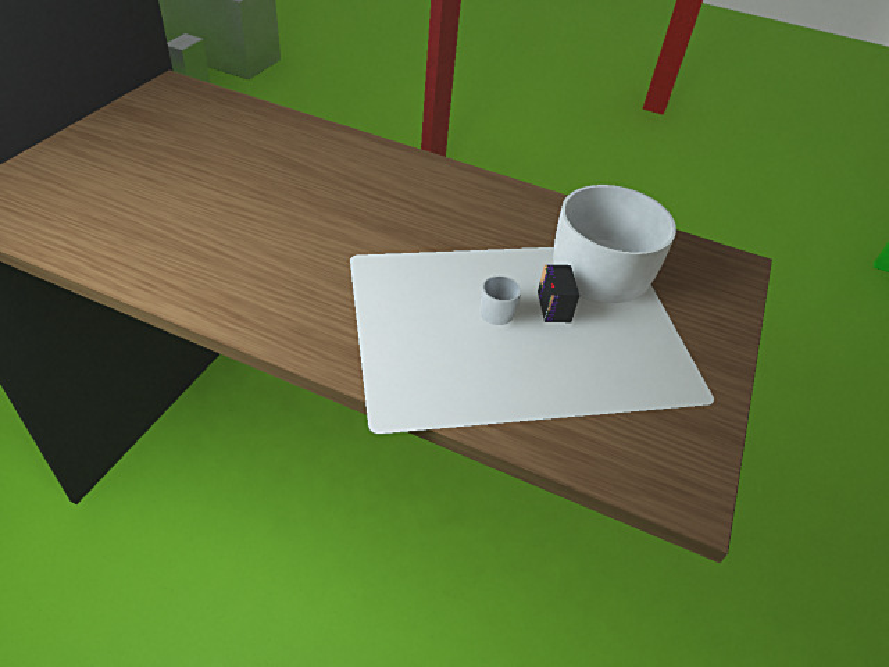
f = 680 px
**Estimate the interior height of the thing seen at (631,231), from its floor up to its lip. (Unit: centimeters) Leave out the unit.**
10

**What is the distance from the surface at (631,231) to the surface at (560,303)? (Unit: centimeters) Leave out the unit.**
25

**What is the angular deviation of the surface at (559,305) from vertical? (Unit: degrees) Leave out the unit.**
0

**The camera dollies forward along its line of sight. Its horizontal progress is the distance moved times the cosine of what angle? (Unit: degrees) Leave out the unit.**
46

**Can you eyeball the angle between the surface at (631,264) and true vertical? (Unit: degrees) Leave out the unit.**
1

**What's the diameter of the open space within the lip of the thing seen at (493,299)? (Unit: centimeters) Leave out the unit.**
5

